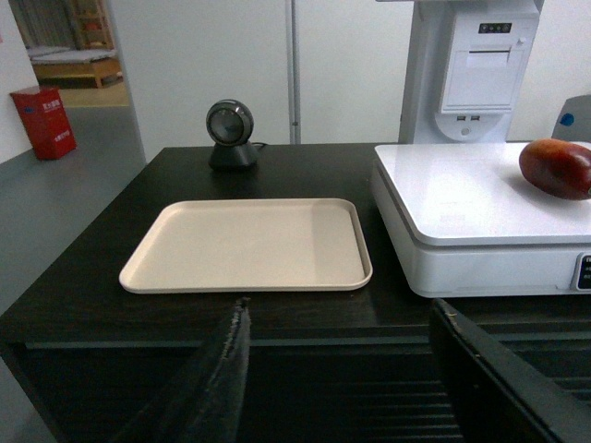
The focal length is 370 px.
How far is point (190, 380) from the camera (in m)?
0.071
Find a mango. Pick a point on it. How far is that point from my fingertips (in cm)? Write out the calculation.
Where the fingertips would meet: pixel (337, 314), depth ~ 10.0 cm
Mango: pixel (556, 168), depth ~ 40.4 cm
Forward = object depth - fingertip depth = 40.4 - 10.0 = 30.4 cm
Right of the fingertips ~ 26.6 cm
Down from the fingertips ~ -9.0 cm
Distance = sqrt(forward**2 + right**2 + down**2) = sqrt(30.4**2 + 26.6**2 + (-9.0)**2) = 41.4 cm
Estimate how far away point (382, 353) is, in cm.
38.9
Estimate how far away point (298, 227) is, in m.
0.550
